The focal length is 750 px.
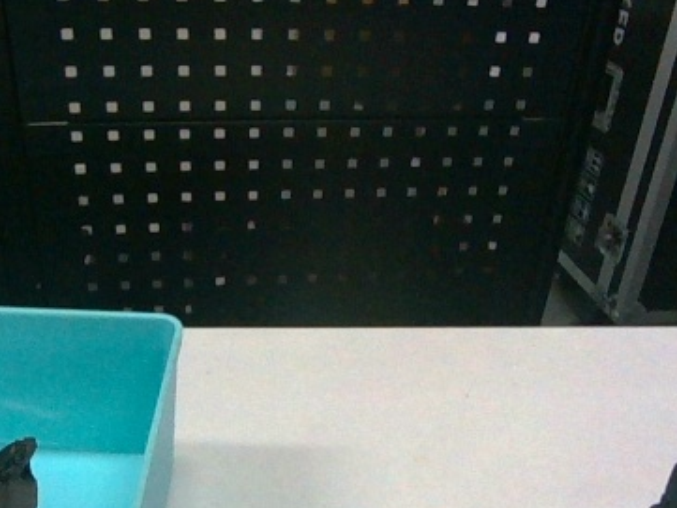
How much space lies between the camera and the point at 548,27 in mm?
821

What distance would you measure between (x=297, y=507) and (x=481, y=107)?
0.550m

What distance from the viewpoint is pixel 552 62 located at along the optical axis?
2.759 feet

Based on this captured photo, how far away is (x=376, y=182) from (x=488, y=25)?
201mm

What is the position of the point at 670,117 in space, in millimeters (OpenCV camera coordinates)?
(601, -248, 1425)

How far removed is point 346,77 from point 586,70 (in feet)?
0.876

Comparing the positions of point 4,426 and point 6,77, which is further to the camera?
point 6,77

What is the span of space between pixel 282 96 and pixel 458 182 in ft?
0.763

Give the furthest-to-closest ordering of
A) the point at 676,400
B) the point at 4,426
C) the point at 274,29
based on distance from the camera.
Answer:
the point at 274,29, the point at 676,400, the point at 4,426

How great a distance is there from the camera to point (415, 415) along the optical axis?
51.7 cm

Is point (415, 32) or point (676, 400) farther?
point (415, 32)

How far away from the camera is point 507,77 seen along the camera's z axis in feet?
2.749

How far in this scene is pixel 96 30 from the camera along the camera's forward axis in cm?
72.4

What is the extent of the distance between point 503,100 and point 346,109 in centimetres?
17.7

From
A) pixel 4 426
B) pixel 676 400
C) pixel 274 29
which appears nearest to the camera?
pixel 4 426

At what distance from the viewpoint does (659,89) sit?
4.778 ft

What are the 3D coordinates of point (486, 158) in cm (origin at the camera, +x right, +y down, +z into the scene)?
(16.7, -10.9, 87.9)

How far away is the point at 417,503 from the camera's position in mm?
444

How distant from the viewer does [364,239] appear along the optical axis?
2.932 ft

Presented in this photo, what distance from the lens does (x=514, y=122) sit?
86.5 centimetres

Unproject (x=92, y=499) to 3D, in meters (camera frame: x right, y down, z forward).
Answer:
(-0.142, 0.142, 0.413)

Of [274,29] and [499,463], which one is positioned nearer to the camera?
[499,463]

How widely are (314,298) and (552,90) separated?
359mm
